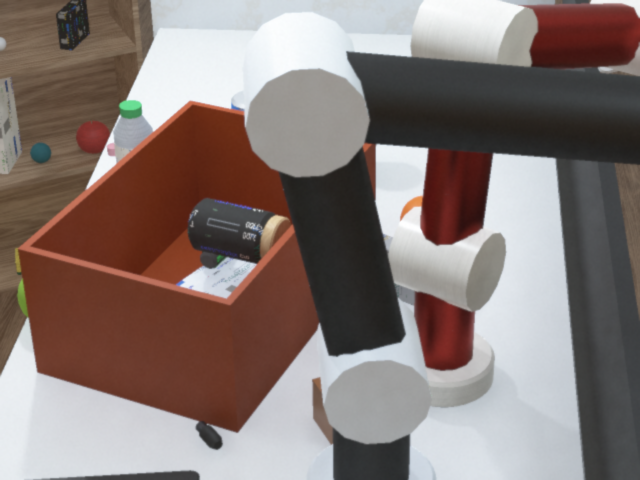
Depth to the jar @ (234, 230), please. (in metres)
1.60
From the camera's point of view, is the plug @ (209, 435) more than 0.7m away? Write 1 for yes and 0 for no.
1
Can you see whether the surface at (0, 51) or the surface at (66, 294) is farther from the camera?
surface at (0, 51)
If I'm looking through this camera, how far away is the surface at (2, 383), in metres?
1.60
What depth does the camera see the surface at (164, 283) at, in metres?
1.47
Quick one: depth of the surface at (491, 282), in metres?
1.51
